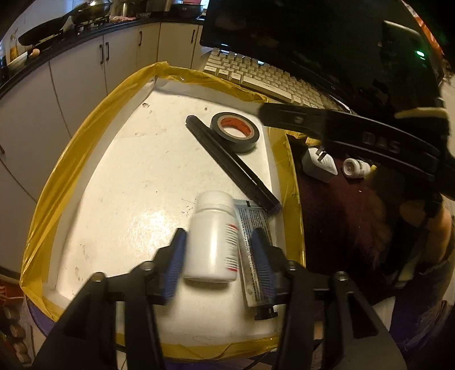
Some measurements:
For the small white bottle @ (212, 240), the width is 0.03 m.
